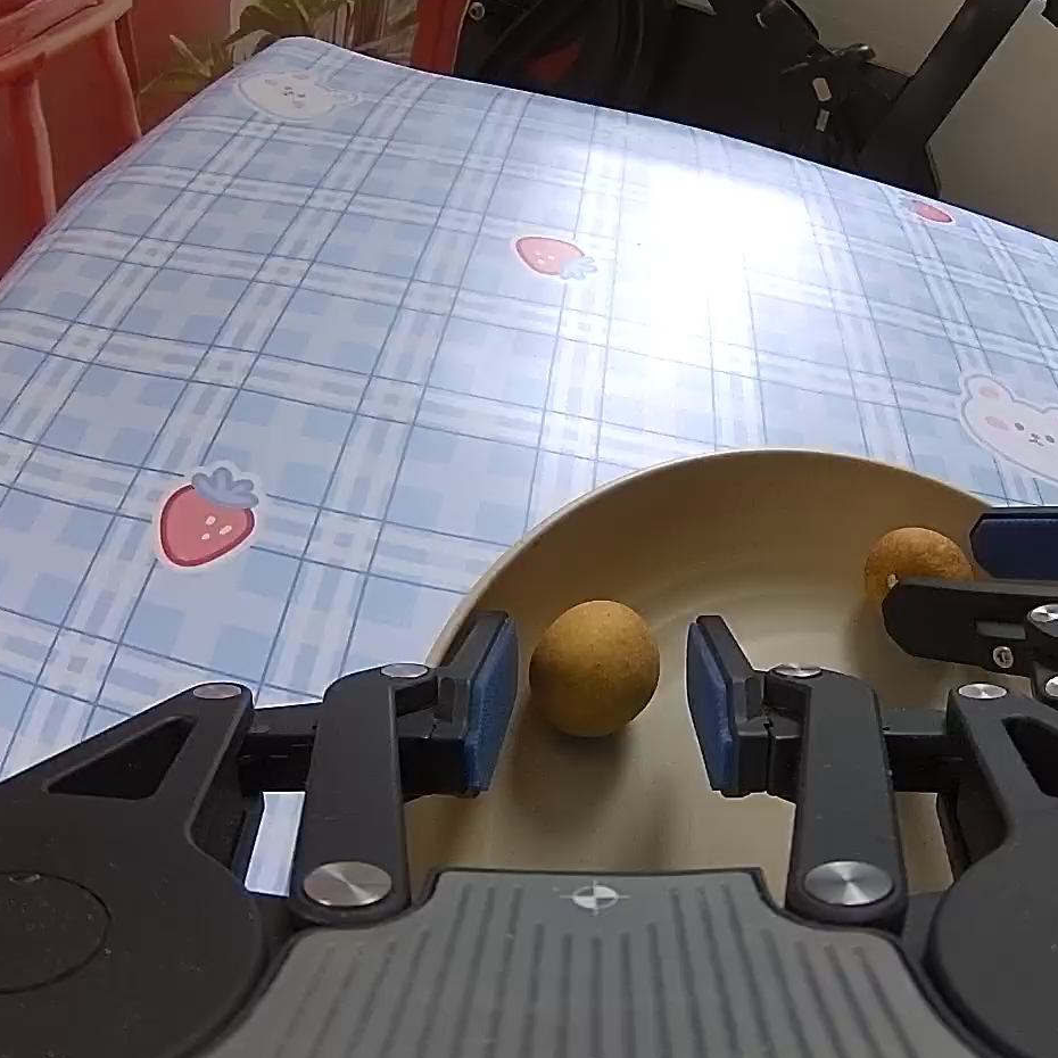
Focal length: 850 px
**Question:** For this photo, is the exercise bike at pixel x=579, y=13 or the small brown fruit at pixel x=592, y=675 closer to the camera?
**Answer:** The small brown fruit.

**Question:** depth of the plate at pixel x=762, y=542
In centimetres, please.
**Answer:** 20.4 cm.

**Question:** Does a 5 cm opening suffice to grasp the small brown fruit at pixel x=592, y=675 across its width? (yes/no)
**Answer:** Yes.

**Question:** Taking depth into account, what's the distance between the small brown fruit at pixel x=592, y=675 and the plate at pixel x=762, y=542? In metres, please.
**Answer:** 0.065 m.

